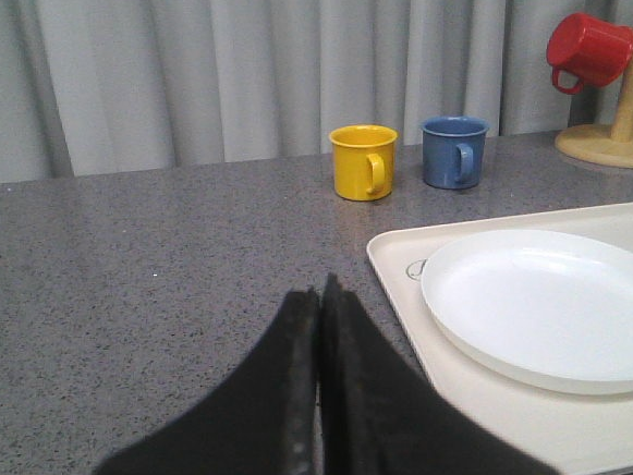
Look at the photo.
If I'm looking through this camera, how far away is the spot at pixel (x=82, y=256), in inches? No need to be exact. Around 20 inches.
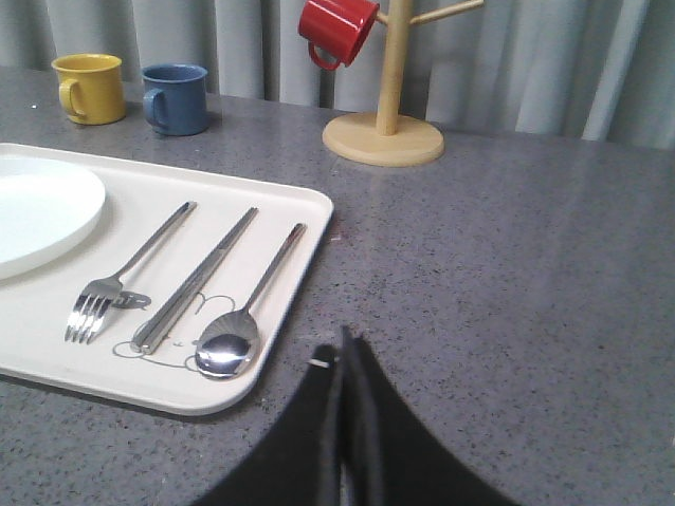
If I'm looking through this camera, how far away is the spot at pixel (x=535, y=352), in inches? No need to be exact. Around 14 inches.
